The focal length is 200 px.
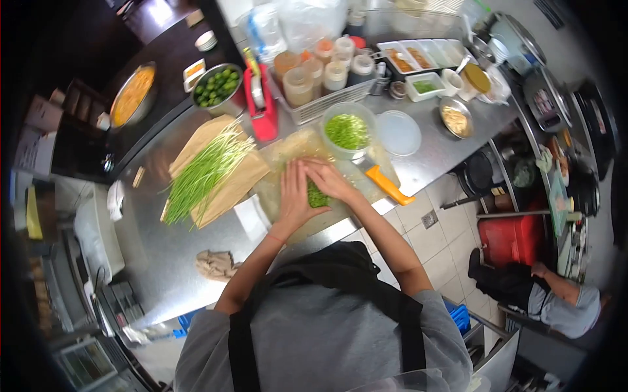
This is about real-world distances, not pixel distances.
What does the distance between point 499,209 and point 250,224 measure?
182.7cm

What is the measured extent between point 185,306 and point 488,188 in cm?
178.8

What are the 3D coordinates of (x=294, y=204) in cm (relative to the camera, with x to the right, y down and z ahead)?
(-5.9, 1.1, 45.1)

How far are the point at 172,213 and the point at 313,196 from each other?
1.450 feet

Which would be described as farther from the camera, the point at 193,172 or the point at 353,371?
the point at 193,172

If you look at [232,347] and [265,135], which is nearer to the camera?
[232,347]

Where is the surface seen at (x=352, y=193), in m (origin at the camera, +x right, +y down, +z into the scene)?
(0.067, -0.013, 0.419)

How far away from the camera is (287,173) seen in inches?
18.42

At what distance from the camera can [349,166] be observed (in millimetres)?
503

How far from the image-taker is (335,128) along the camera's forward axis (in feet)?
1.63

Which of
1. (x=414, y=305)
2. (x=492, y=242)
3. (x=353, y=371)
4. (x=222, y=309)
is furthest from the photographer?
(x=492, y=242)

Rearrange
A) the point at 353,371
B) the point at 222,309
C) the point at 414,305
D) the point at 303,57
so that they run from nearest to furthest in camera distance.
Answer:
the point at 353,371
the point at 414,305
the point at 222,309
the point at 303,57

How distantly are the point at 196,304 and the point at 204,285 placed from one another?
8.8 centimetres

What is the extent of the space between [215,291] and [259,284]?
348 millimetres

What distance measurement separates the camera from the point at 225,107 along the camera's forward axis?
47.8 centimetres

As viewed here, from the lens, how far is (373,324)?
0.20m

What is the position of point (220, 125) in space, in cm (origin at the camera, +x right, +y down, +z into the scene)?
(-29.0, -21.5, 50.4)

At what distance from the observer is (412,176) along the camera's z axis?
52.9 cm

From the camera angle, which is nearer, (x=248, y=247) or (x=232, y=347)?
(x=232, y=347)

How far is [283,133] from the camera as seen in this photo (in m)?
0.57

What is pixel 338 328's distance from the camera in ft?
0.63

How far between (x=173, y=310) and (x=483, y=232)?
2140 millimetres

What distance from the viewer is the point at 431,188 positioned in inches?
55.14
